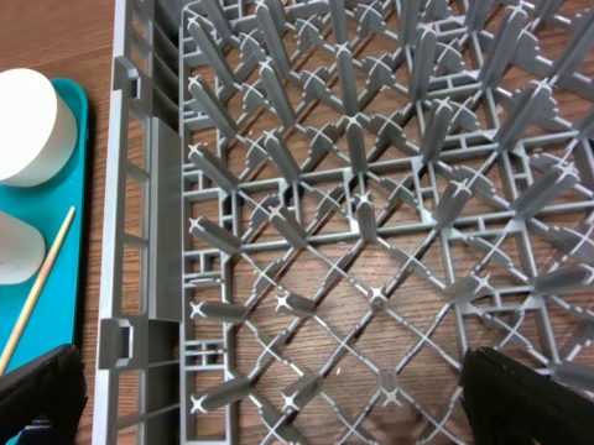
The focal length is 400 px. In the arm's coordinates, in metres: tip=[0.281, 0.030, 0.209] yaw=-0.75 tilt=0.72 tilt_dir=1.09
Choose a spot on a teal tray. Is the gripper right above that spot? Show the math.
Teal tray: pixel (38, 204)
Where the gripper would land: (340, 341)
Error right in the picture ≈ -0.298 m
Error up in the picture ≈ 0.129 m
Picture right, in the arm's axes = (cos(yaw), sin(yaw)) = (cos(-0.75), sin(-0.75)) = (0.732, -0.682)
Picture up, in the arm's axes = (-sin(yaw), cos(yaw)) = (0.682, 0.732)
Move = error right × picture right + error up × picture up = -0.298 × (0.732, -0.682) + 0.129 × (0.682, 0.732) = (-0.130, 0.298) m
New position = tip + move = (0.281, 0.030) + (-0.130, 0.298) = (0.151, 0.328) m
Distance to move = √((-0.130)² + 0.298²) = 0.325 m
Lined up (within 0.02 m)? 0.325 ≥ 0.02, so no
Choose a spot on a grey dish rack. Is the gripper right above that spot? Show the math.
Grey dish rack: pixel (470, 161)
Where the gripper would land: (340, 341)
Error right in the picture ≈ 0.103 m
Error up in the picture ≈ 0.133 m
Picture right, in the arm's axes = (cos(yaw), sin(yaw)) = (cos(-0.75), sin(-0.75)) = (0.732, -0.682)
Picture up, in the arm's axes = (-sin(yaw), cos(yaw)) = (0.682, 0.732)
Move = error right × picture right + error up × picture up = 0.103 × (0.732, -0.682) + 0.133 × (0.682, 0.732) = (0.166, 0.027) m
New position = tip + move = (0.281, 0.030) + (0.166, 0.027) = (0.447, 0.057) m
Distance to move = √(0.166² + 0.027²) = 0.168 m
Lined up (within 0.02 m)? 0.168 ≥ 0.02, so no
